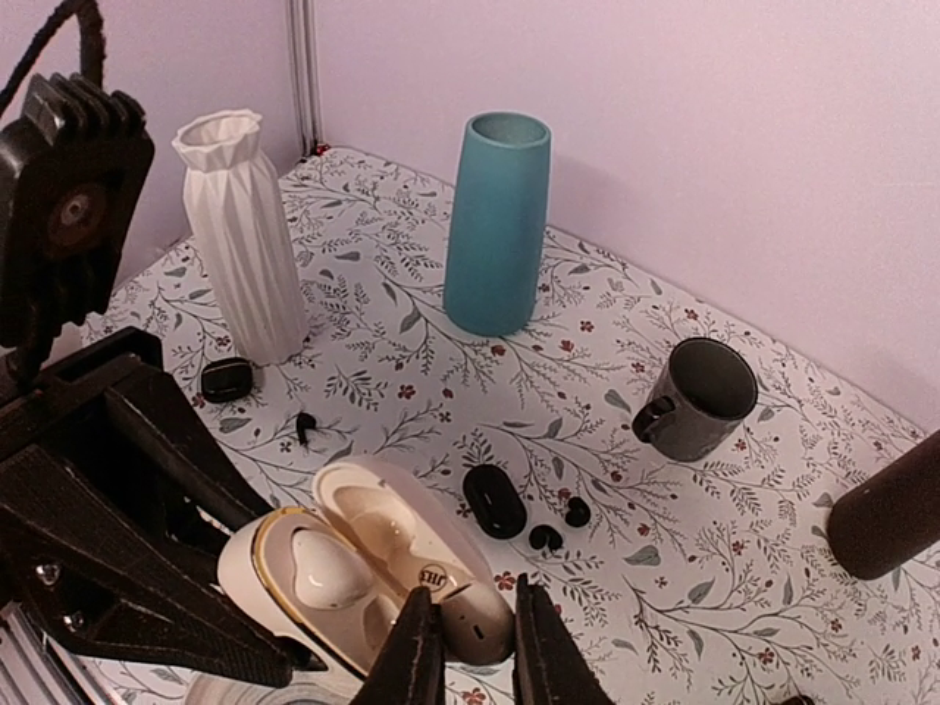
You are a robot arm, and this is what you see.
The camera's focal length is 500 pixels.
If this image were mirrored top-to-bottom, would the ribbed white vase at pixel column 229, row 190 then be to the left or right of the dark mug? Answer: left
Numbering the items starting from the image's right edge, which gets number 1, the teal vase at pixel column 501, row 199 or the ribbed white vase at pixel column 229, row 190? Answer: the teal vase
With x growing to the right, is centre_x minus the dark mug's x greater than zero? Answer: no
